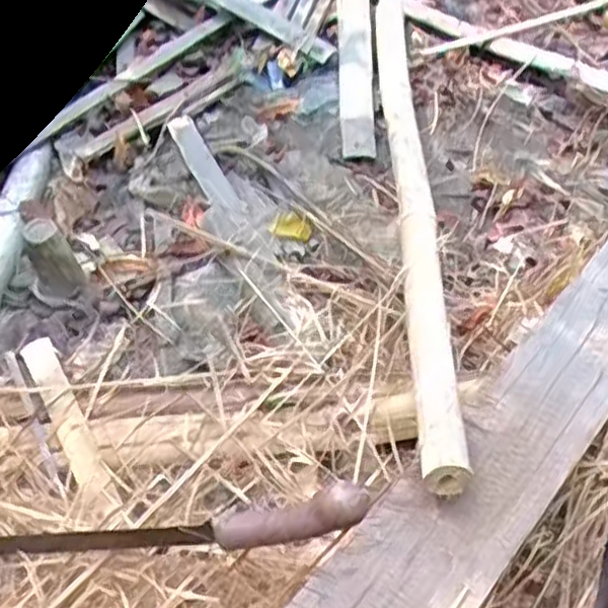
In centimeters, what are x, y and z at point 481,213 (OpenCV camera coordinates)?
(22.6, -11.5, 98.7)

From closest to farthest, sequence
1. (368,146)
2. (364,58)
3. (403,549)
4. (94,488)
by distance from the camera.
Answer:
(403,549)
(94,488)
(368,146)
(364,58)

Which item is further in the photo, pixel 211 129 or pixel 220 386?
pixel 211 129

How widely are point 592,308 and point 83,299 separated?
56.2 cm

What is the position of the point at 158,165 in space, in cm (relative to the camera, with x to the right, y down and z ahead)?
(-19.4, -18.5, 105.7)

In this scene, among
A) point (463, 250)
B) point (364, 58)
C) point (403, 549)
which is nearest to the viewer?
point (403, 549)

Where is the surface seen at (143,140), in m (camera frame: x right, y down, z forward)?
(-0.221, -0.225, 1.088)

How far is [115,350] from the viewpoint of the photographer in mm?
865

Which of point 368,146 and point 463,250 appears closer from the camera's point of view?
point 463,250

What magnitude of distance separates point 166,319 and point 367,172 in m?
0.350

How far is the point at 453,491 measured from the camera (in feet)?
1.886

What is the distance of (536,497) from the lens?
60.2 cm

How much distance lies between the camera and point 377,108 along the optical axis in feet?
3.589

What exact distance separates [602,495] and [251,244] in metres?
0.475

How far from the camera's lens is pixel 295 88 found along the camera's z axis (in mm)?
1141

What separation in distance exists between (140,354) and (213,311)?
9.3 cm

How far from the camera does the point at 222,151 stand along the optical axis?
1.061 m

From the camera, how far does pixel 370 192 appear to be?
100.9 centimetres

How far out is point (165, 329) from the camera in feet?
2.860

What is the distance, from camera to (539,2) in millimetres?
1406

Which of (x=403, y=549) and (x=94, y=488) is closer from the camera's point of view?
(x=403, y=549)

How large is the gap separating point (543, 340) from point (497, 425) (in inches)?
4.03

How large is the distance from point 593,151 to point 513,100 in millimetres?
175
